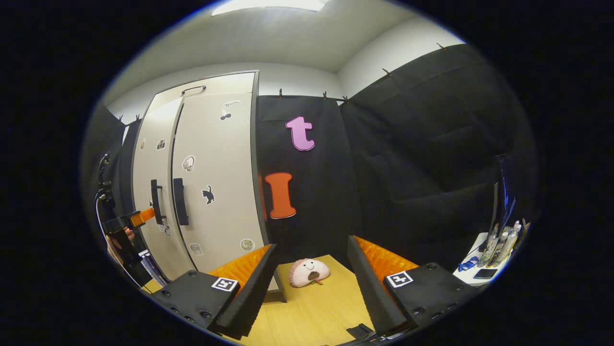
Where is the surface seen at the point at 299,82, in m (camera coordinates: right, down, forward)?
(-0.113, -1.457, 1.733)

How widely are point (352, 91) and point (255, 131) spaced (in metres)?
1.871

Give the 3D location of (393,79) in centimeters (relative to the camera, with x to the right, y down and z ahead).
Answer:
(57.3, -74.0, 71.7)

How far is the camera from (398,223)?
86.9 centimetres

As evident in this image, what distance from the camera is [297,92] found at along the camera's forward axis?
5.555 ft

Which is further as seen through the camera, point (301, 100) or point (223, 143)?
point (301, 100)

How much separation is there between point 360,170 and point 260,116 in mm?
906

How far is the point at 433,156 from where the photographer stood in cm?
61.8

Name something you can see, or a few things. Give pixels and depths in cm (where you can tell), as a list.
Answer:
- sticker-covered beige two-door cabinet [211, 167]: 42.1 cm
- light wooden floor [312, 307]
- pink plush toy [308, 272]: 71.7 cm

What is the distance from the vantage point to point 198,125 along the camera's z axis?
421 millimetres

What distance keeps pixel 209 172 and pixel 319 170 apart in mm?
801

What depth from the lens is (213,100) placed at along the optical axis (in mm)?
450

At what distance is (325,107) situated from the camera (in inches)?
48.29

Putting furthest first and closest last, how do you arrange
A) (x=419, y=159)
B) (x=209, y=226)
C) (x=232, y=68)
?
(x=232, y=68)
(x=419, y=159)
(x=209, y=226)

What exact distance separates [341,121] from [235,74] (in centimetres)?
96.6

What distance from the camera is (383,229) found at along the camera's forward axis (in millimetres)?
982

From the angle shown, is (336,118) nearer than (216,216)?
No

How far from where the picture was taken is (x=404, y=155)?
825 mm
